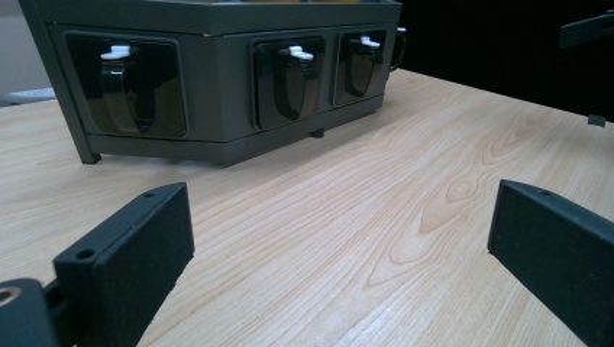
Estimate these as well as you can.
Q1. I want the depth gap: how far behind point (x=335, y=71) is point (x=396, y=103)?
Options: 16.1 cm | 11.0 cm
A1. 16.1 cm

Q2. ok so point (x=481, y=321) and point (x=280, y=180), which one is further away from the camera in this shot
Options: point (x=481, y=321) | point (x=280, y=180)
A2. point (x=280, y=180)

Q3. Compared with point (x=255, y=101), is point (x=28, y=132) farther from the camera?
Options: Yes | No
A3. Yes

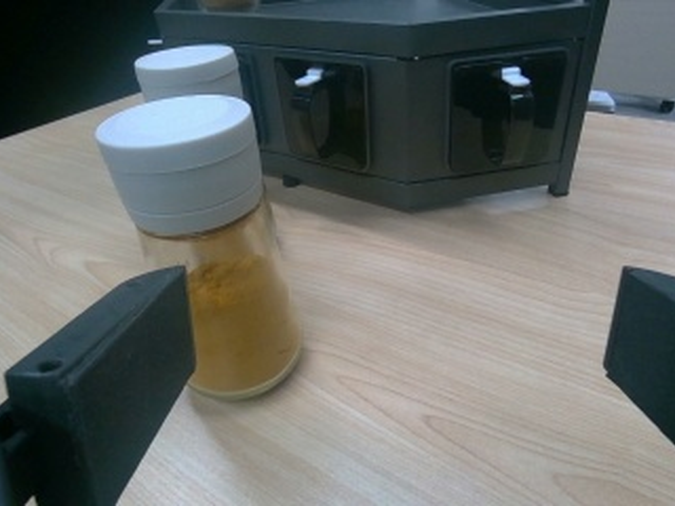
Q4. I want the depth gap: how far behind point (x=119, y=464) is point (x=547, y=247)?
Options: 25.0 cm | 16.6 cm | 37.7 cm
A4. 25.0 cm

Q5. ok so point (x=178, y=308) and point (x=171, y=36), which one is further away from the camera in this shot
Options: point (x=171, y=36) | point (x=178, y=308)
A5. point (x=171, y=36)

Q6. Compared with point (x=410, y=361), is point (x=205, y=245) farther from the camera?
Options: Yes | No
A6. No

